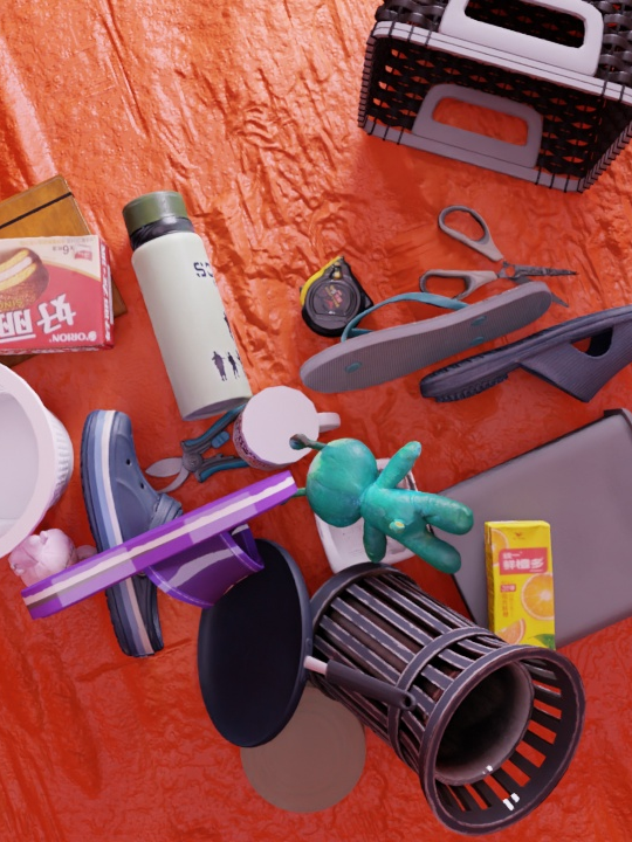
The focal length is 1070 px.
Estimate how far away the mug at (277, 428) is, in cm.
107.0
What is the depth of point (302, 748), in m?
1.046
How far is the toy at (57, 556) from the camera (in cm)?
108.2
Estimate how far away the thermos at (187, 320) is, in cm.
109.4
